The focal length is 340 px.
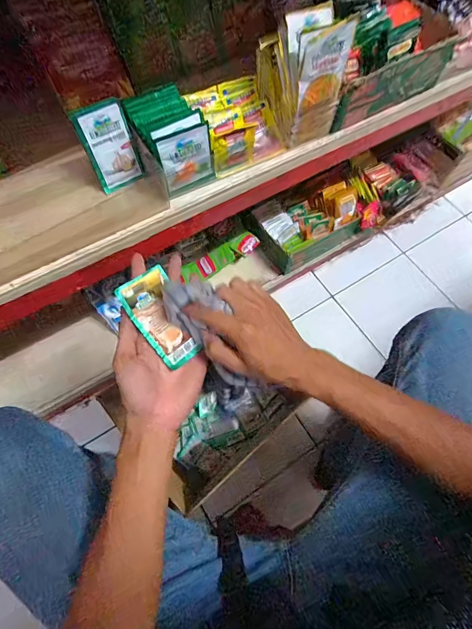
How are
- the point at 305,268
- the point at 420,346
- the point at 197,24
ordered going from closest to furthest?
1. the point at 420,346
2. the point at 197,24
3. the point at 305,268

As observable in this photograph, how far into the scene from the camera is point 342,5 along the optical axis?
1.859 feet

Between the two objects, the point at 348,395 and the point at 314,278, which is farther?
the point at 314,278

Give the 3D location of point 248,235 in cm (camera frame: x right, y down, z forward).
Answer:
(3.3, -21.2, 91.5)

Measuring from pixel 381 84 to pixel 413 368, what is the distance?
448 mm

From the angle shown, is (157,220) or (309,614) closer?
(309,614)

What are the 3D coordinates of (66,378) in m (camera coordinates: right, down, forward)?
(-0.420, 0.160, 0.851)

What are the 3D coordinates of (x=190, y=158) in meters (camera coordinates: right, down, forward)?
(-0.063, -0.214, 0.469)

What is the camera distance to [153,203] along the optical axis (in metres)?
0.512

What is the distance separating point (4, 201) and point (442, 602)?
73.3 centimetres

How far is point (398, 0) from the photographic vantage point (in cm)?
59.4

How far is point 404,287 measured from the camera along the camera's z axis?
42.52 inches

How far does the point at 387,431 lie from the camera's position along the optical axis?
0.366 m

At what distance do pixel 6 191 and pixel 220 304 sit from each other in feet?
1.279

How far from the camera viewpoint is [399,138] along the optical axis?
1029 mm

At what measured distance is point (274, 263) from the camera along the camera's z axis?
0.940 m

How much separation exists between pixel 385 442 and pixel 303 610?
203 millimetres

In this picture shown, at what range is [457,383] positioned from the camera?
42.9cm

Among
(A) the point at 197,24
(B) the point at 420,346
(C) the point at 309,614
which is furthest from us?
(A) the point at 197,24

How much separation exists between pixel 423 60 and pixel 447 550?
2.309ft

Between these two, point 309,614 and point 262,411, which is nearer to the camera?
point 309,614

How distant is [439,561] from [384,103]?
0.661m

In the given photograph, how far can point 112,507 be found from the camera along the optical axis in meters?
0.325
